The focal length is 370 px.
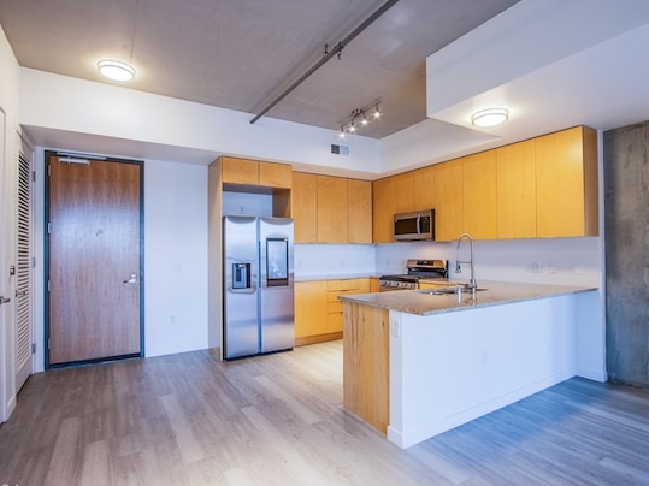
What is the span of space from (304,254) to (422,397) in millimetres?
3381

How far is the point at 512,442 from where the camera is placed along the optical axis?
2.42 m

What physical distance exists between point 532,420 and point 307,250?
3.63 meters

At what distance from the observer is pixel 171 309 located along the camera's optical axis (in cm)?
466

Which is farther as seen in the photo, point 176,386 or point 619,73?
point 176,386

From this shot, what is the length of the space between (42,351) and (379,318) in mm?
3746

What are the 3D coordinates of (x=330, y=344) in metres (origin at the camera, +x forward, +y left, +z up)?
(5.06, -0.09, -1.40)

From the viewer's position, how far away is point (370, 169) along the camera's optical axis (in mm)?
5304

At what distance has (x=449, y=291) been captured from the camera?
3405mm

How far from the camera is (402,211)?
5.28 meters

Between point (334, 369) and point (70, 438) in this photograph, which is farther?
point (334, 369)

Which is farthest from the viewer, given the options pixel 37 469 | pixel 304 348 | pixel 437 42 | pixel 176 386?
pixel 304 348

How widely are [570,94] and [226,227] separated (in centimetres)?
351

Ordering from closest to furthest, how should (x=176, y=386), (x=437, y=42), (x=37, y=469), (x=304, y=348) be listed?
1. (x=37, y=469)
2. (x=437, y=42)
3. (x=176, y=386)
4. (x=304, y=348)

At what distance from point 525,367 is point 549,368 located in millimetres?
424

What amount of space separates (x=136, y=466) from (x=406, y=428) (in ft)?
5.49

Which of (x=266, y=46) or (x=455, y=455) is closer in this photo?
(x=455, y=455)

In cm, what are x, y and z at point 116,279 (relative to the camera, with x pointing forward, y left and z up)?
(436, 243, -43)

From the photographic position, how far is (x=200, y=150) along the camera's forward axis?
416 cm

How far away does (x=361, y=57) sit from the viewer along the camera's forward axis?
307cm

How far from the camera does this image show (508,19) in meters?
2.47

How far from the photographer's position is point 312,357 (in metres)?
4.45

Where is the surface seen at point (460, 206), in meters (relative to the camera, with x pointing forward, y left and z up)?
(4.41, -1.64, 0.44)
